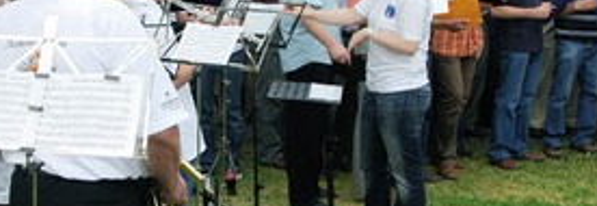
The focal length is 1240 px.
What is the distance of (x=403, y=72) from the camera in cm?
612

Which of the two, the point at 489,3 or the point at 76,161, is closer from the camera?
the point at 76,161

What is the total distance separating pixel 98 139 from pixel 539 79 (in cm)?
683

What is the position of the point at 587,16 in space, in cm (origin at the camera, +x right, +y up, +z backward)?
(215, 64, -940)

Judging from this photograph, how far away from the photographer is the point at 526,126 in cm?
929

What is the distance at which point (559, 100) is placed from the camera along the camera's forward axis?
9.44 meters

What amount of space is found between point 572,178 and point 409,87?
2.84 m

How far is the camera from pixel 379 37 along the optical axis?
6071mm

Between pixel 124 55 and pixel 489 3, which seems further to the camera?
pixel 489 3

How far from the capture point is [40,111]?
315 centimetres

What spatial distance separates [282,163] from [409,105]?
299 centimetres

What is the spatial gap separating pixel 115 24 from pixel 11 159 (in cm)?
53

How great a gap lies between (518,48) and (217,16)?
4288mm

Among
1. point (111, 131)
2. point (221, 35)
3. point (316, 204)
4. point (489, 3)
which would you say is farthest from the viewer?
point (489, 3)

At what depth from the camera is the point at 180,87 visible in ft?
17.5

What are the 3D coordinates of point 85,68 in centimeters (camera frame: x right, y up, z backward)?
(-57, 9, -330)

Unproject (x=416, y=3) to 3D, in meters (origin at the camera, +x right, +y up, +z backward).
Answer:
(0.56, 0.48, -6.01)

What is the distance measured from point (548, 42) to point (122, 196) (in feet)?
23.0

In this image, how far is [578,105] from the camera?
9.74m

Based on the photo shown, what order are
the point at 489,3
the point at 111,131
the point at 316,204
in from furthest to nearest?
the point at 489,3 → the point at 316,204 → the point at 111,131

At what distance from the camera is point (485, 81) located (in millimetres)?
9782

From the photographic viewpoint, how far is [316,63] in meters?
7.42

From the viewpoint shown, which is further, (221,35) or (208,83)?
(208,83)
